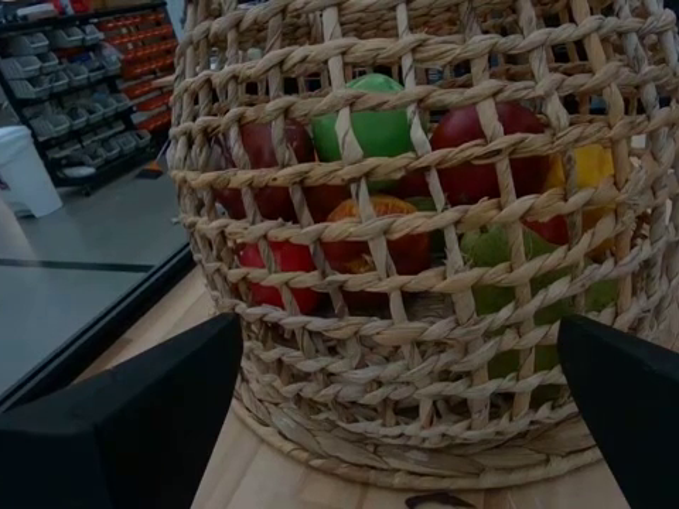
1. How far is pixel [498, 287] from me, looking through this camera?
About 18.3 cm
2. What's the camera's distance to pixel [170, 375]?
About 7.5 cm
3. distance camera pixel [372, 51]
About 17.3 cm
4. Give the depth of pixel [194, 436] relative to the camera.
About 8.3 cm
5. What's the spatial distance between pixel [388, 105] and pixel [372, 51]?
About 2.2 cm
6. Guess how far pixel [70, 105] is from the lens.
About 402.9 cm
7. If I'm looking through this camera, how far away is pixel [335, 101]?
About 17.5 cm
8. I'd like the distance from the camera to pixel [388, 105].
About 17.1 cm
